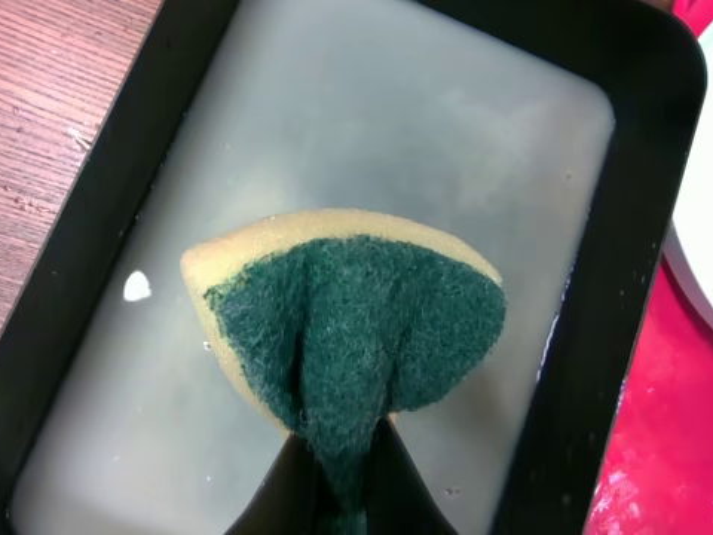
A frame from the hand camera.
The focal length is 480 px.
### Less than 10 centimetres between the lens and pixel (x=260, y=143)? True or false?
False

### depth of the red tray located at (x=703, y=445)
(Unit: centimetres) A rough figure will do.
Approximately 20 centimetres

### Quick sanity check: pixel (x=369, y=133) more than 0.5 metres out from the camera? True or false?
False

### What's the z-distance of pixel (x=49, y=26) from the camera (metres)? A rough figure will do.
Approximately 0.19 metres

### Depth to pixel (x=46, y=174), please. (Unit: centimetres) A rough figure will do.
Approximately 18 centimetres

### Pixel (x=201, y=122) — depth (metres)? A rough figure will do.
Approximately 0.19 metres

